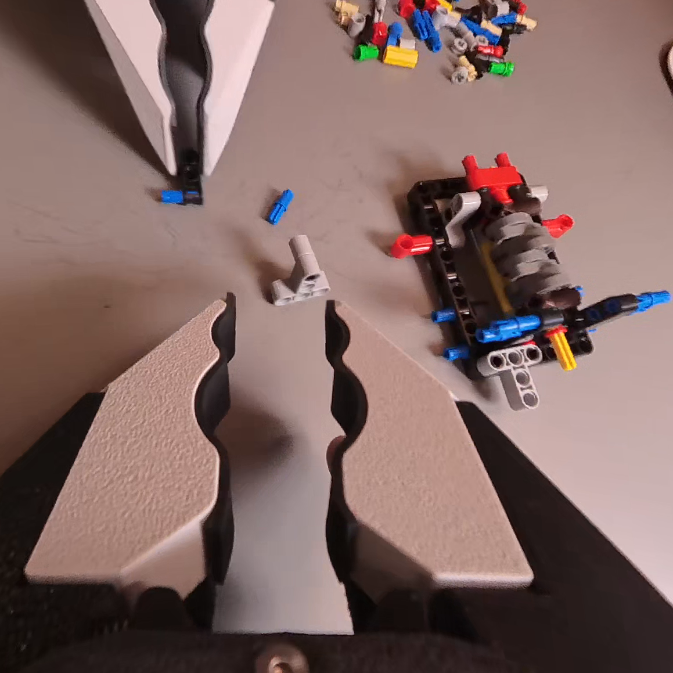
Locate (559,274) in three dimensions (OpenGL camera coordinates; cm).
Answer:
(8.0, 2.2, -18.2)

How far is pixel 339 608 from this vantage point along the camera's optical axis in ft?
0.498

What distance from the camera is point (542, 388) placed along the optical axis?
20.3 cm

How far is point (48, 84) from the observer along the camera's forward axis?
0.618 feet

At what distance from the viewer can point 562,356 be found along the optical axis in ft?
0.606

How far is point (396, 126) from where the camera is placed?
232 mm

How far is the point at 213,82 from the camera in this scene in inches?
6.62

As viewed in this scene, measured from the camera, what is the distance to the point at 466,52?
10.19 inches

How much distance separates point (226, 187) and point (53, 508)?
0.514 feet

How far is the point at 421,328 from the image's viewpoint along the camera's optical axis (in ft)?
0.646

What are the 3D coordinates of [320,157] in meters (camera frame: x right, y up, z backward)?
(-0.009, 0.080, -0.214)

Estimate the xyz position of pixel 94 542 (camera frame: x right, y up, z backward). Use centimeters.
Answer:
(-3.5, -2.9, -6.2)

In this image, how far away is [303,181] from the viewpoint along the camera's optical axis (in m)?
0.207
